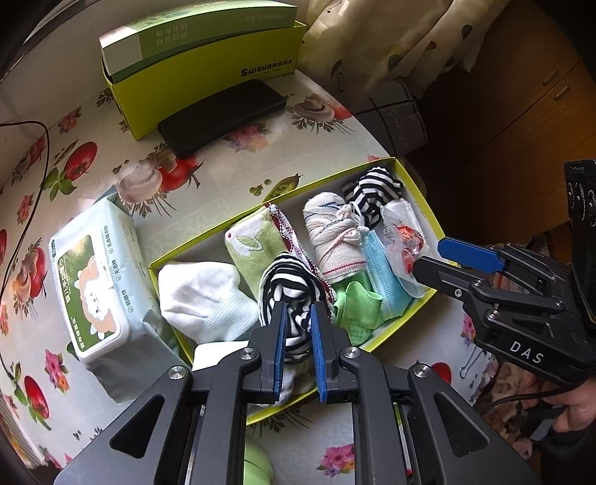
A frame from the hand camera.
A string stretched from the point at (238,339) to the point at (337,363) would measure 4 inches.
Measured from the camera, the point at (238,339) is 6 inches away.
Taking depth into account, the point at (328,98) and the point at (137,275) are 13 inches apart.
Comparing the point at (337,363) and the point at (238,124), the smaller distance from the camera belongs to the point at (337,363).
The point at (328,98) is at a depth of 11 inches.
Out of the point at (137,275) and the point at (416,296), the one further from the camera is the point at (416,296).
